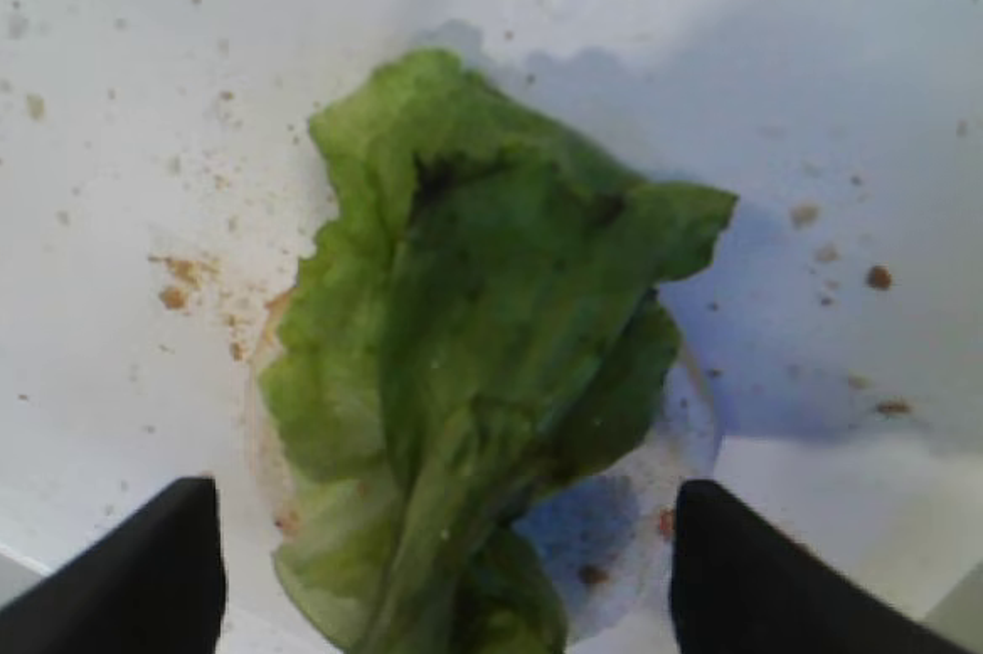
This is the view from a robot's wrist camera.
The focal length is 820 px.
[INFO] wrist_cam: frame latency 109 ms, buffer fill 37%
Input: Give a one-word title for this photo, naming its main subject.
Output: Lettuce
Input: I need to line up with the lettuce @ (478, 426). How far sideways (centimeters)?
Output: right 0.4
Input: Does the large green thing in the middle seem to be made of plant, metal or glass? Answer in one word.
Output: Plant
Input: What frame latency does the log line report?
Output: 109 ms
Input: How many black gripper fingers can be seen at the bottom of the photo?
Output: Two fingers
